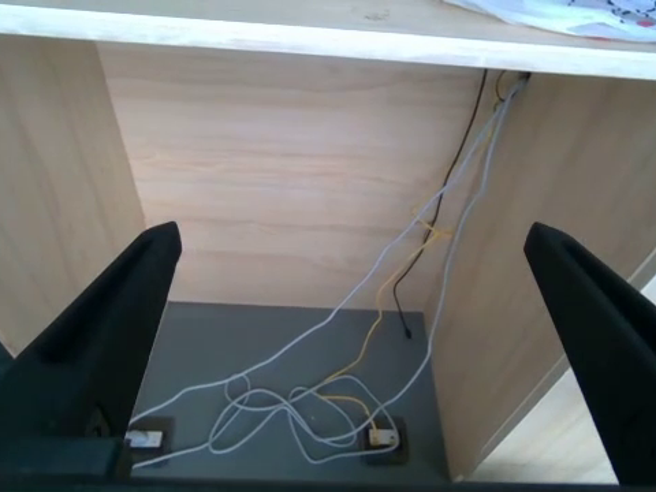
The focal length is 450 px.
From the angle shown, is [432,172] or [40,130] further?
[432,172]

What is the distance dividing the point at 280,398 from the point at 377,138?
0.701 m

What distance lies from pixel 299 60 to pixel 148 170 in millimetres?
436

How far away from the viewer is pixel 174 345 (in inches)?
50.12

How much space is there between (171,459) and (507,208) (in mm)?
951

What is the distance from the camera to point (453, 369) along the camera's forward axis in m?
1.113

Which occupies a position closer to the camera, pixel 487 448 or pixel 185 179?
pixel 487 448

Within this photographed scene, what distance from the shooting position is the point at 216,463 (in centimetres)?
108.5

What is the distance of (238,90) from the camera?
0.902 metres

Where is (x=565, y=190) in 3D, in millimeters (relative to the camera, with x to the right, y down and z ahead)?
(360, -84, 696)

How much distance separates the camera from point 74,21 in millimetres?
294

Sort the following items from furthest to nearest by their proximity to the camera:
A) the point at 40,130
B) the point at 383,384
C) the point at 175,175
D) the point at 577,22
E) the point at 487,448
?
1. the point at 383,384
2. the point at 175,175
3. the point at 487,448
4. the point at 40,130
5. the point at 577,22

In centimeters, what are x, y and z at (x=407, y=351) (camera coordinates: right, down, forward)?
(22.8, 30.1, 129.7)

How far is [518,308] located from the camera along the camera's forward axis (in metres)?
0.817

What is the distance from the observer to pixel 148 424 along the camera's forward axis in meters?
1.127

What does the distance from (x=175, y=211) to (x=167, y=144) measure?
19.6 cm

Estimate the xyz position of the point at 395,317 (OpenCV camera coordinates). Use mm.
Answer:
(203, 215, 1365)

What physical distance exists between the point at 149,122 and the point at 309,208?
0.402 metres

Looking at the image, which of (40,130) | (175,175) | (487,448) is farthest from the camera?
(175,175)

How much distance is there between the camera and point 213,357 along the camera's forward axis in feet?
4.128

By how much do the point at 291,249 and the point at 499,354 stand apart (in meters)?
0.580

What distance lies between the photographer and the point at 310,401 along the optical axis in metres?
1.194
